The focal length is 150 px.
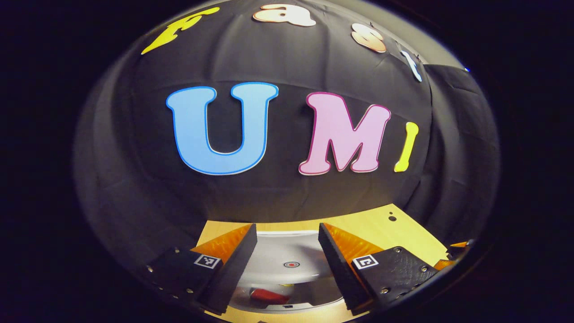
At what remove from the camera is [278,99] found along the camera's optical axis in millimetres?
368

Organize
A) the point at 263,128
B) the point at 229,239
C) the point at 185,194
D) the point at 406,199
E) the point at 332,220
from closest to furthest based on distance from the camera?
the point at 229,239 → the point at 263,128 → the point at 185,194 → the point at 332,220 → the point at 406,199

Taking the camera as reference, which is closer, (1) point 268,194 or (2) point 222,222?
(1) point 268,194

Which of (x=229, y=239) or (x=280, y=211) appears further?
(x=280, y=211)

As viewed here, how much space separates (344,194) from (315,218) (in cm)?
19.5

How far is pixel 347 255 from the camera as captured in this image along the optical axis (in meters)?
0.075

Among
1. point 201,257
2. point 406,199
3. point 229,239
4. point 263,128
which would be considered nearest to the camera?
point 201,257

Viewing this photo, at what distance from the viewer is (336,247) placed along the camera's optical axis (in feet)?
0.296

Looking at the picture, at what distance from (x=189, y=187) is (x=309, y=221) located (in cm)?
55.7

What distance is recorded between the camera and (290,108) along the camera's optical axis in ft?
1.265

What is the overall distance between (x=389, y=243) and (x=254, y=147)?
2.469 feet

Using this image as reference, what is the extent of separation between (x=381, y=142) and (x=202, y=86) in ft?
2.186

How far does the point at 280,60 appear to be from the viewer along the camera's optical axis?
0.312m

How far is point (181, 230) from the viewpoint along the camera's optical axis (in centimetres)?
53.3

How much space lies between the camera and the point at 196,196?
0.458 meters

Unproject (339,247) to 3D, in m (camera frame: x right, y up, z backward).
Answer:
(0.041, -0.073, -0.089)

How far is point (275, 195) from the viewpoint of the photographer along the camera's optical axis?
514mm

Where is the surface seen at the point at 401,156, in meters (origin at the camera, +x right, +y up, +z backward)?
(0.562, 0.052, -0.536)

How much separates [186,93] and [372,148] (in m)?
0.674

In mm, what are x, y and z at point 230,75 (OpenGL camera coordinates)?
(-159, 289, -303)

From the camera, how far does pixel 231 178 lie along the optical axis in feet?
1.468

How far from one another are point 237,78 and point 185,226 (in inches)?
29.71

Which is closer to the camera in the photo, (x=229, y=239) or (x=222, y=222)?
(x=229, y=239)
